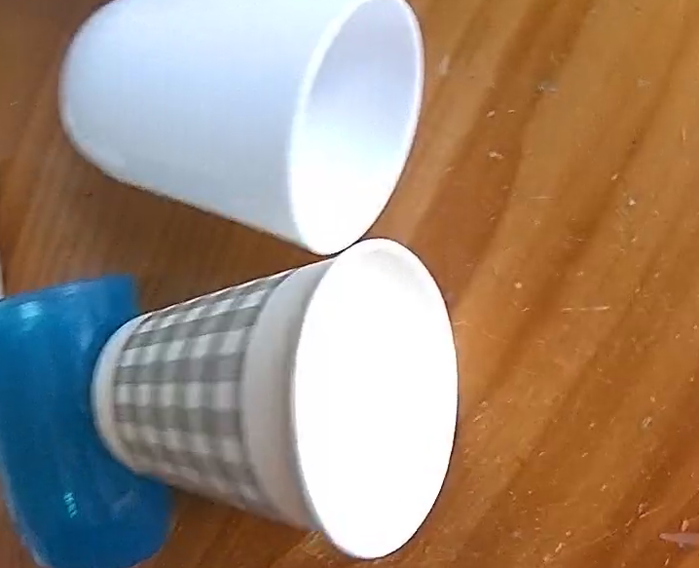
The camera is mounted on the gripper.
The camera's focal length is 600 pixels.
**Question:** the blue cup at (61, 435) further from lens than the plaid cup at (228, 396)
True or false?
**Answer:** True.

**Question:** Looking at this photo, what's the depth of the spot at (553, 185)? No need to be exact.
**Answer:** It's 15 centimeters away.

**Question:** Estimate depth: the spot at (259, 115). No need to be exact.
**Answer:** It's 12 centimeters away.

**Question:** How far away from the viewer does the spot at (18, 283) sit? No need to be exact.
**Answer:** Around 25 centimeters.

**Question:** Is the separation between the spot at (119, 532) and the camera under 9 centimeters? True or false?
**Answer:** False.

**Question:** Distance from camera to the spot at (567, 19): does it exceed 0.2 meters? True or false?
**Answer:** False.

